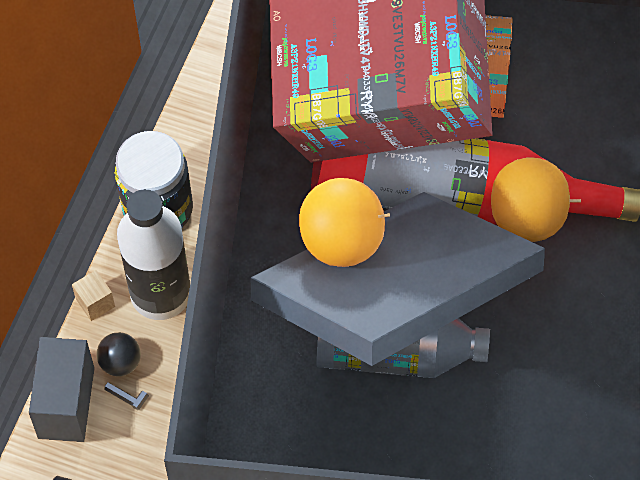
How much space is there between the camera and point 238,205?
2052 mm

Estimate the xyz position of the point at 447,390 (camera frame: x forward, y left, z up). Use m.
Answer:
(1.967, -0.115, -0.135)

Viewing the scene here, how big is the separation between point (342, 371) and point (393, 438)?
7.9 cm

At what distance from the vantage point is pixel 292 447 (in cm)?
194.5

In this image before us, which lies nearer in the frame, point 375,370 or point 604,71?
point 375,370

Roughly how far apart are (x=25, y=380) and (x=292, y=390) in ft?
3.340

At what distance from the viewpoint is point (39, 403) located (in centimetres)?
190.0

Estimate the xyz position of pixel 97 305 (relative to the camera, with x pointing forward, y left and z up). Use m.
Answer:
(1.986, 0.202, -0.059)

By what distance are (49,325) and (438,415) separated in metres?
1.102

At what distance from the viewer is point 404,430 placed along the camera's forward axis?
6.400 ft

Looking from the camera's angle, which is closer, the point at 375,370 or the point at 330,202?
the point at 330,202

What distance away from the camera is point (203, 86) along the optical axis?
6.932 feet

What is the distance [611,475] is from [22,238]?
1.168 m

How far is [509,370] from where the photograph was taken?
1.975 metres

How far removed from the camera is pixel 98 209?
119.23 inches

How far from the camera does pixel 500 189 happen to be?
6.295 ft

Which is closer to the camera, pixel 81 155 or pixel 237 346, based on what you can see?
pixel 237 346
